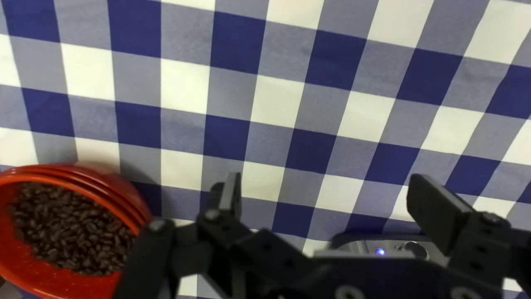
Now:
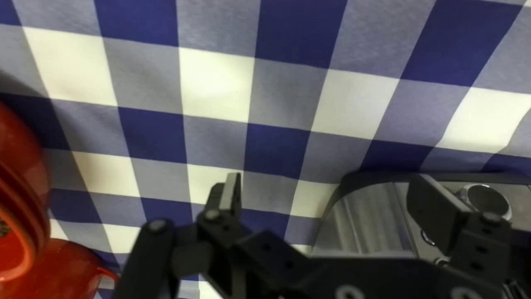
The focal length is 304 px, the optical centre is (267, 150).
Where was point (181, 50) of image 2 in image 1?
[246, 163]
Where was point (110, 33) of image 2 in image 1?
[209, 155]
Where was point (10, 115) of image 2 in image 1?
[141, 196]
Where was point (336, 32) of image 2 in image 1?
[329, 157]
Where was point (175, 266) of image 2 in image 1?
on the gripper
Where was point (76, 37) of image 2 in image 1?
[190, 156]
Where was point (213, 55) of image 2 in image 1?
[263, 166]
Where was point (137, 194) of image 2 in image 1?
hidden
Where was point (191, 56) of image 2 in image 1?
[251, 166]
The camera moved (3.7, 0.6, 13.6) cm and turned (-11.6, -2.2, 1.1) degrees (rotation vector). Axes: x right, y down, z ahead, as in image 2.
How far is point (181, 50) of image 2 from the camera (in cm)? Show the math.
Same point in image 1: (246, 163)
Lens distortion: small
With the camera's turn undone = (246, 163) rotated by (11.6, 2.2, -1.1) degrees = (257, 101)
Parallax in x = 257 − 181 = 76 px
Pixels from centre = 257 − 267 = -10 px
Depth = (focal length × move right − pixels from centre × move ahead) / parallax = (304 × 3.7 − (-10) × 13.6) / 76 = (1124.8 − (-136)) / 76 = 1260.8 / 76 = 16.6 cm
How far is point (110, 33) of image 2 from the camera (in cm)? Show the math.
Same point in image 1: (209, 155)
Lens distortion: small
With the camera's turn undone = (209, 155) rotated by (11.6, 2.2, -1.1) degrees = (220, 94)
Parallax in x = 220 − 110 = 110 px
Pixels from centre = 220 − 267 = -47 px
Depth = (focal length × move right − pixels from centre × move ahead) / parallax = (304 × 3.7 − (-47) × 13.6) / 110 = (1124.8 − (-639.2)) / 110 = 1764 / 110 = 16.0 cm
